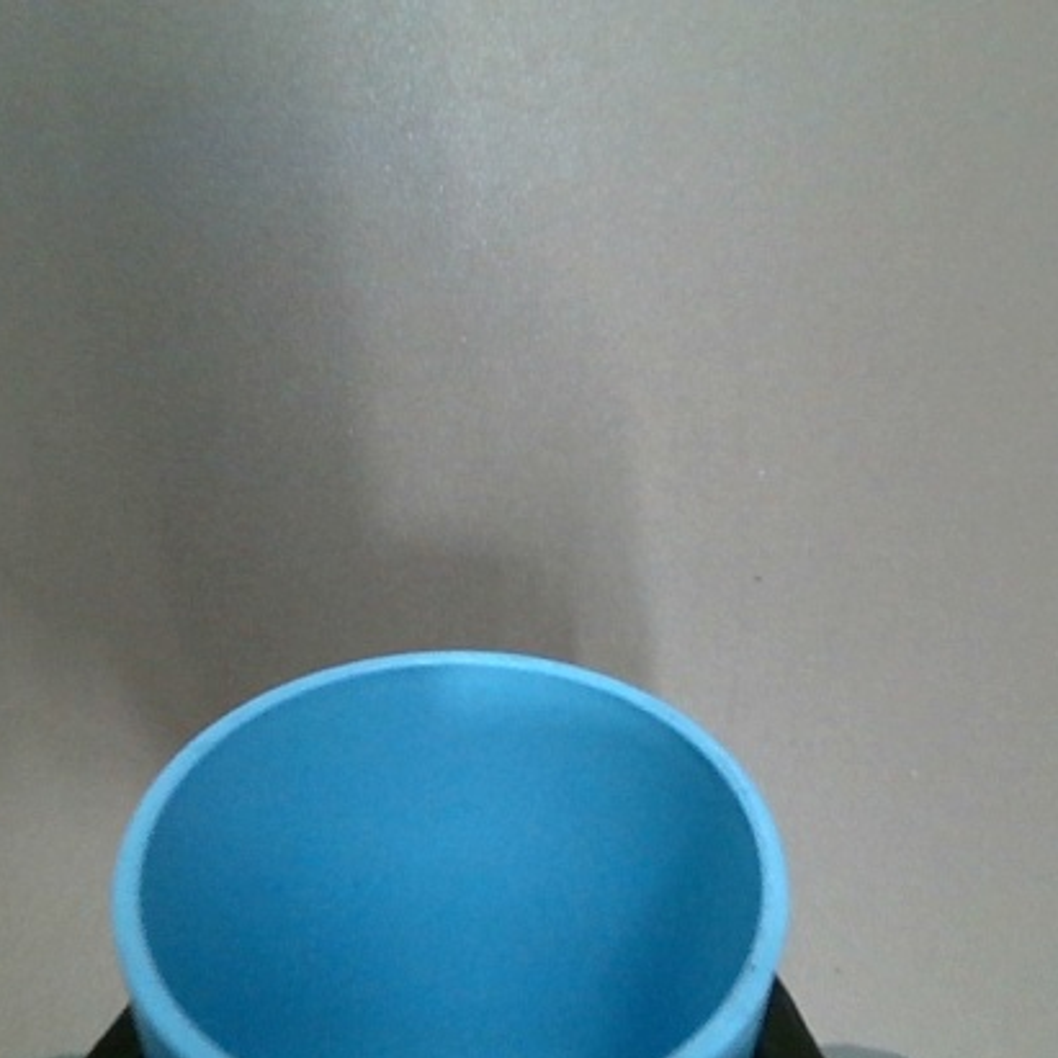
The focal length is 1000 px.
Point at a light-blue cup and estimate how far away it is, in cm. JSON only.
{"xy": [451, 902], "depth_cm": 16.1}
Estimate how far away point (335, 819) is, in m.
0.151
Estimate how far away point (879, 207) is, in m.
0.205
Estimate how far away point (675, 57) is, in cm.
19.8
